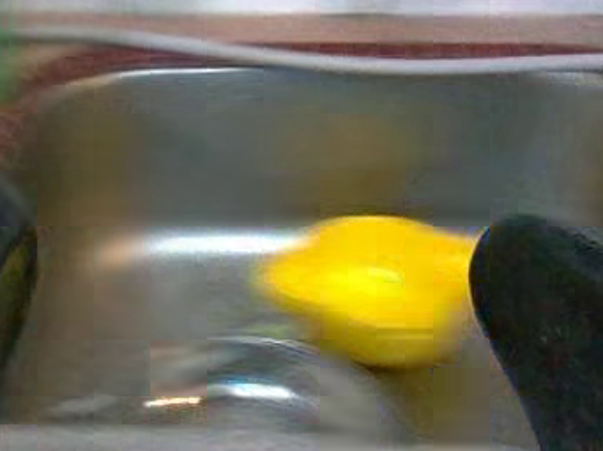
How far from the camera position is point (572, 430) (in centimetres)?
8.5

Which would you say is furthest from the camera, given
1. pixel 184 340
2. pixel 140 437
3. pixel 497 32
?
pixel 497 32

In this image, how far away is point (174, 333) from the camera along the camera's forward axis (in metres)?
0.444

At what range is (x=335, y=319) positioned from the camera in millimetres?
419

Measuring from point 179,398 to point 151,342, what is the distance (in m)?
0.062

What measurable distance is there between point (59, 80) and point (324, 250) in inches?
7.76

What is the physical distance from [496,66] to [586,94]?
6.0 cm

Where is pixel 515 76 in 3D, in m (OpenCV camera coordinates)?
(0.132, -0.094, 0.464)

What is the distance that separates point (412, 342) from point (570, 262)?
1.098 ft

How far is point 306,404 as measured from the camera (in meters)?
0.381

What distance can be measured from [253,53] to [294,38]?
48 mm

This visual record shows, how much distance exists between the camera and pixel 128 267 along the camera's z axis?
0.475 m

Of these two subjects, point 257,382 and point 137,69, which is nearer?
point 257,382

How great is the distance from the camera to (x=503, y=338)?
0.332 feet

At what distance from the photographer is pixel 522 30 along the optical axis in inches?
20.07

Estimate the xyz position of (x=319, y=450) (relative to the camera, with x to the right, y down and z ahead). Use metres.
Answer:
(0.003, 0.050, 0.163)

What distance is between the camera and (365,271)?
18.03 inches

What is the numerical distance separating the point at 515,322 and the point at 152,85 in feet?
1.256

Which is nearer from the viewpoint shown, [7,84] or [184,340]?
[7,84]

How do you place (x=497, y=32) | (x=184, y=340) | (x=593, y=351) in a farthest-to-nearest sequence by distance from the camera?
(x=497, y=32), (x=184, y=340), (x=593, y=351)

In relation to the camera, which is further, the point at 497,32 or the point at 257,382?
the point at 497,32

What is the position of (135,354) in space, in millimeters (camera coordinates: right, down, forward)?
(-101, 78, 426)

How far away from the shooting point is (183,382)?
1.293 feet
